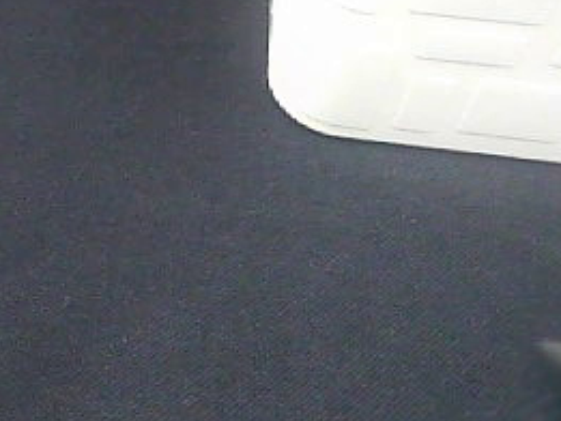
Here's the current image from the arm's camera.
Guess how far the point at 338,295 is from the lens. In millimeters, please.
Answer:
406 mm
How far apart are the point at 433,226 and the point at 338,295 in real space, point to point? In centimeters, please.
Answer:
5.1 cm
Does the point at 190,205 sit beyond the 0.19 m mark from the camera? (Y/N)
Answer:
Y
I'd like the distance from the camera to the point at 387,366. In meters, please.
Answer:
0.393 m
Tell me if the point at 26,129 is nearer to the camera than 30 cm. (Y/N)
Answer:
N
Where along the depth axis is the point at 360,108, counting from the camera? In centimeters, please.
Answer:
42.8 cm
